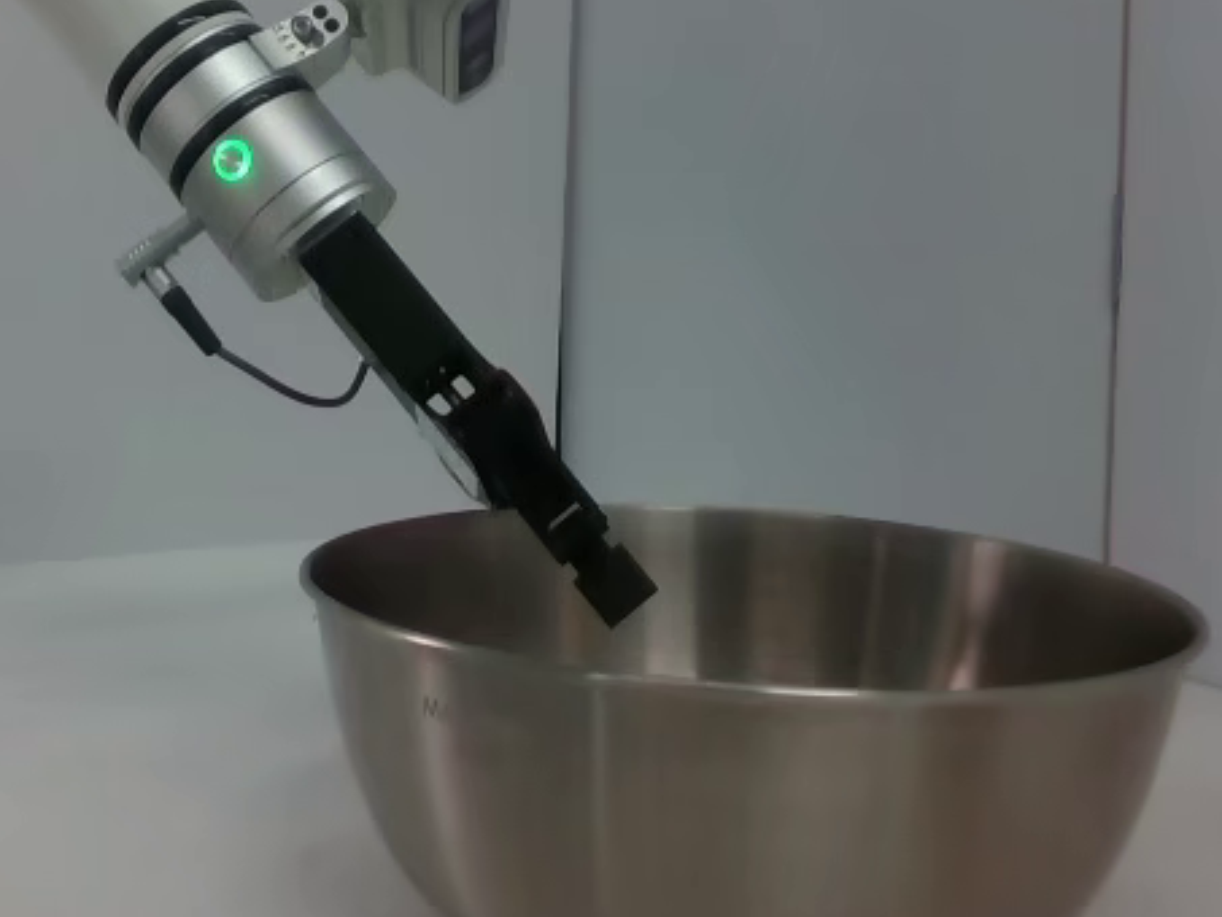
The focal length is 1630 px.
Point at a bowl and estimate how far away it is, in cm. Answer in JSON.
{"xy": [759, 778], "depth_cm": 31.6}
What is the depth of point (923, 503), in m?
0.79
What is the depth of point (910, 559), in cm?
49.5
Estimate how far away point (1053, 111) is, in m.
0.72
